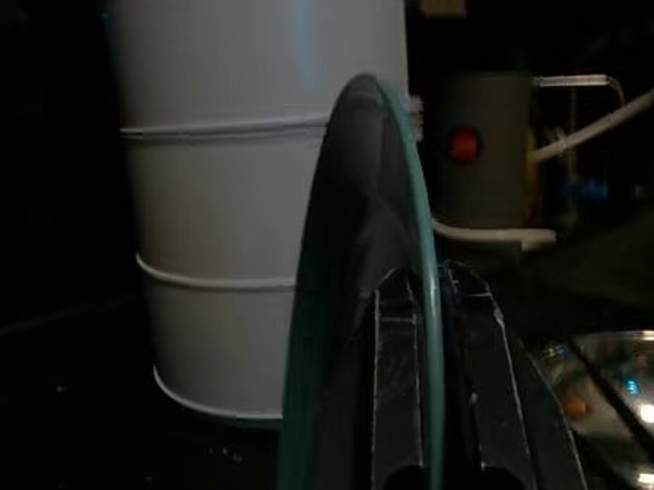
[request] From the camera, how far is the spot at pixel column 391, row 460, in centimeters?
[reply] About 6.8cm.
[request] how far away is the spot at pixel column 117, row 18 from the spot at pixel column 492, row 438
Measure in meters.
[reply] Just about 0.405m.
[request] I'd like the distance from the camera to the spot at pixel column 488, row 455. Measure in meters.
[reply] Maybe 0.066m.
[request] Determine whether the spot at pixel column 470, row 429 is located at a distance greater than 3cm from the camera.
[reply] yes
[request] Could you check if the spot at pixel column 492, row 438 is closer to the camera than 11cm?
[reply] yes
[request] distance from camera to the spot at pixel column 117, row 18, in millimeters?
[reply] It's roughly 397mm from the lens.
